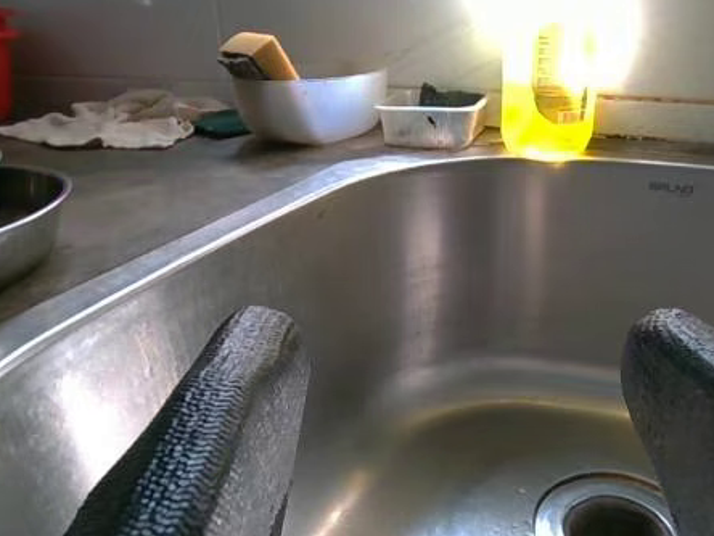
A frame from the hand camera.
I need the depth offset of the spot at column 324, row 61 relative to the spot at column 443, row 193, please. [inches] Number only.
5.5
I'd like the distance from the camera to the spot at column 420, row 385. [inches] Number only.
19.8
depth of the spot at column 398, row 110
[inches] Number only.
19.4
